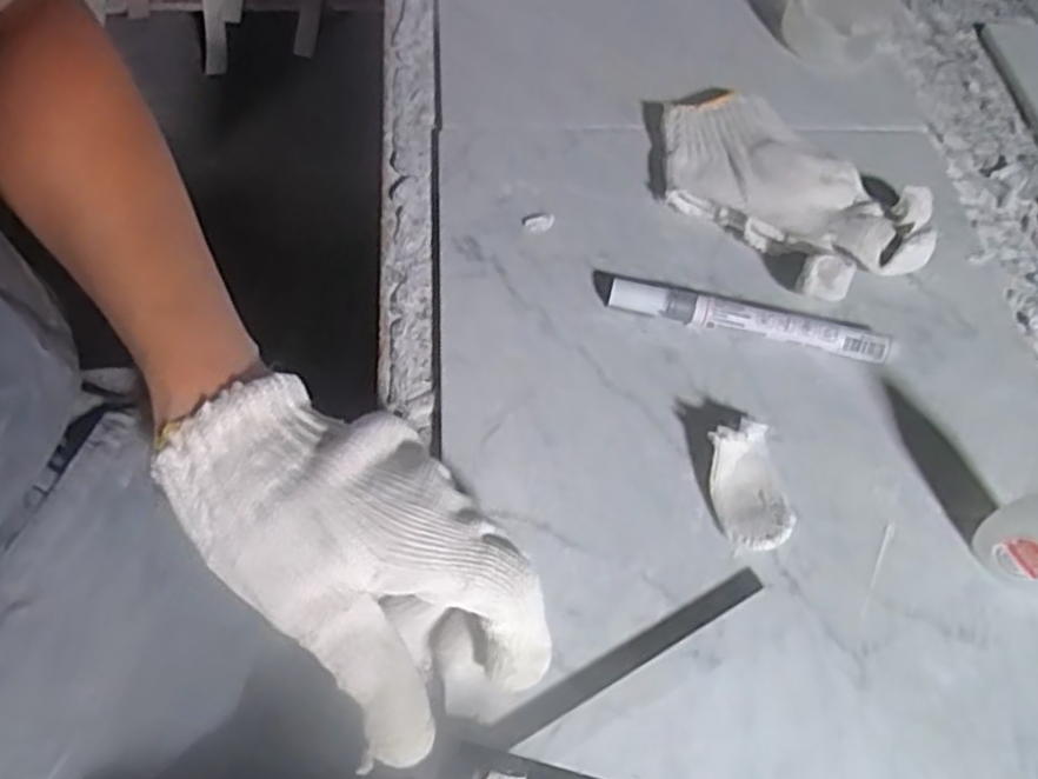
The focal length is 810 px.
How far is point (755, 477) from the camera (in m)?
0.348
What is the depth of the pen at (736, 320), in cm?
40.9
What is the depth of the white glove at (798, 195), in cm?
45.4
